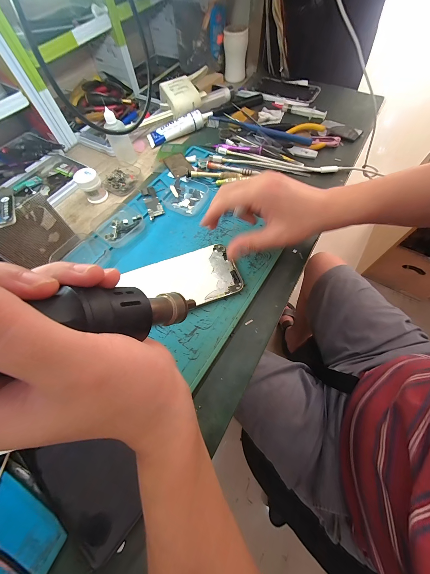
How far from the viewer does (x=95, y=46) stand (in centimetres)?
44.9

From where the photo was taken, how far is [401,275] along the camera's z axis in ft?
3.201

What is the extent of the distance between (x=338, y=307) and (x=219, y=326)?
38.6 centimetres

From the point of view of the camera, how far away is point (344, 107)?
50.9 cm

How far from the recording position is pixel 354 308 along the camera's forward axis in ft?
1.634

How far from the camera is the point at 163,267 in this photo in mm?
284

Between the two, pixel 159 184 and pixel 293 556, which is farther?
pixel 293 556

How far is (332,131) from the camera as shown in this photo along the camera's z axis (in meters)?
0.406

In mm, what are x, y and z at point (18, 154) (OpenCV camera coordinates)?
(-372, -250, 409)

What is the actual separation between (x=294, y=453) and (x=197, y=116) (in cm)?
63.0

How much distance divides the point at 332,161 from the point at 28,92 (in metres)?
0.511

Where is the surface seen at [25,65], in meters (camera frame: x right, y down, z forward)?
(-0.290, -0.338, 0.330)

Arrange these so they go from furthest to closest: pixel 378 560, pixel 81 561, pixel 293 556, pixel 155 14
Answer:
pixel 293 556 → pixel 155 14 → pixel 378 560 → pixel 81 561

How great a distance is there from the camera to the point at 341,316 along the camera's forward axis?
50.4cm

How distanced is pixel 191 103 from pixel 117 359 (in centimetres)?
50.5

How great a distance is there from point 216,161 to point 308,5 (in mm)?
400

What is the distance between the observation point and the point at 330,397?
0.398 m

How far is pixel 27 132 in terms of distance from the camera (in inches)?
16.81

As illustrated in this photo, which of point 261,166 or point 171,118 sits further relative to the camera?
point 171,118

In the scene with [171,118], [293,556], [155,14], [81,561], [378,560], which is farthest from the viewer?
[293,556]

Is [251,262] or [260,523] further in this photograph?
[260,523]

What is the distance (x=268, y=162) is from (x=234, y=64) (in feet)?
1.077

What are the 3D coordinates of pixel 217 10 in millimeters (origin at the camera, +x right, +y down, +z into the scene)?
(5, -559, 436)
